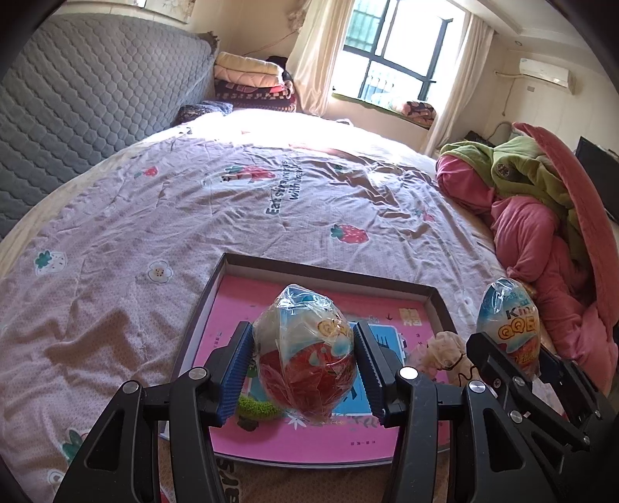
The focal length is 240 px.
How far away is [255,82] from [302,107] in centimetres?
84.2

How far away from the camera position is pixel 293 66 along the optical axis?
69.45 inches

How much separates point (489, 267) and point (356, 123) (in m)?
2.450

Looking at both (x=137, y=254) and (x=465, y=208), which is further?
(x=465, y=208)

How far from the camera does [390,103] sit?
2.428 m

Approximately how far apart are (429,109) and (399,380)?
3.146 metres

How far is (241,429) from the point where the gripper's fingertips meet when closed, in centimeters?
12.2

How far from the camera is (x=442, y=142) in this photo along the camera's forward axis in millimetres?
2205

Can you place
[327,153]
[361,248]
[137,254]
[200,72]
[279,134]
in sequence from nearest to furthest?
[137,254] → [361,248] → [327,153] → [279,134] → [200,72]

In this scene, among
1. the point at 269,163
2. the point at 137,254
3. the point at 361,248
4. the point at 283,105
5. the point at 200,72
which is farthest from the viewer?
the point at 283,105

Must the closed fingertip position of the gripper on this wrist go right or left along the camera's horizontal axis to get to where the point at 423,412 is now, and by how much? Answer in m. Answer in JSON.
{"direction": "right", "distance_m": 0.035}

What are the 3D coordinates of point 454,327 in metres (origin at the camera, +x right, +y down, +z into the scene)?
(0.190, 0.080, 0.256)

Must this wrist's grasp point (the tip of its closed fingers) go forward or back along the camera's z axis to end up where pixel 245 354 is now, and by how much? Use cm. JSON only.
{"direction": "back", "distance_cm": 3.2}

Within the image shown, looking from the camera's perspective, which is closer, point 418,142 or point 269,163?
point 269,163

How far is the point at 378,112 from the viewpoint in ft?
7.329

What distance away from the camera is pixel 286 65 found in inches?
70.35

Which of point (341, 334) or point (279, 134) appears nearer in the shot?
point (341, 334)

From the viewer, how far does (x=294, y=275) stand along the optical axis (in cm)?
30.2

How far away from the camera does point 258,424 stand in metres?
0.170

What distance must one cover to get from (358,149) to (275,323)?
36.15 inches

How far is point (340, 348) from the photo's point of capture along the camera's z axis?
0.098m

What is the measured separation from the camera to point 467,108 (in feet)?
6.493

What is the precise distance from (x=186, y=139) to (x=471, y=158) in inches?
40.98

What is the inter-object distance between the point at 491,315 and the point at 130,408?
0.174 metres

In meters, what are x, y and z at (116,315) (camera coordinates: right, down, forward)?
(-0.202, 0.054, 0.192)

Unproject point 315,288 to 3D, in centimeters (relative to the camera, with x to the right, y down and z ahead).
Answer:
(1.2, 3.0, 30.8)

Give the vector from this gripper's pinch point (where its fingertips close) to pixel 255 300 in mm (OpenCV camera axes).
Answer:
(-59, 7, 146)
